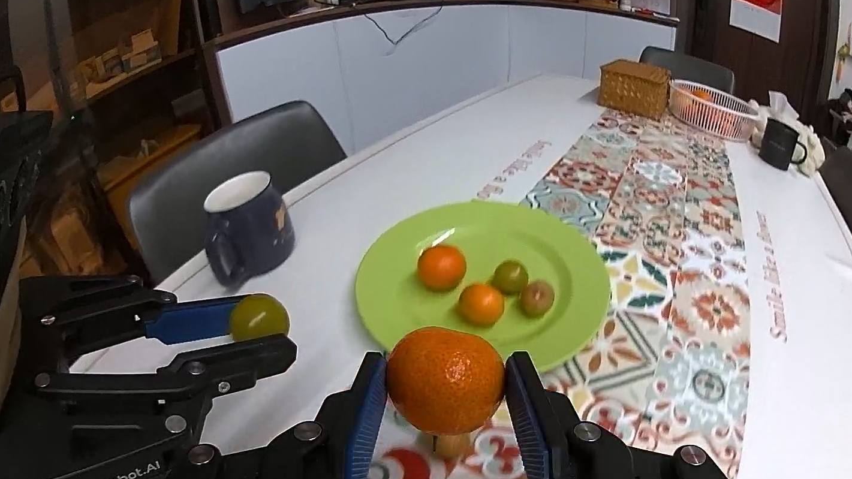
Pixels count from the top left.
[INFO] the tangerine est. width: 4 centimetres
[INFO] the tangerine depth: 10 centimetres
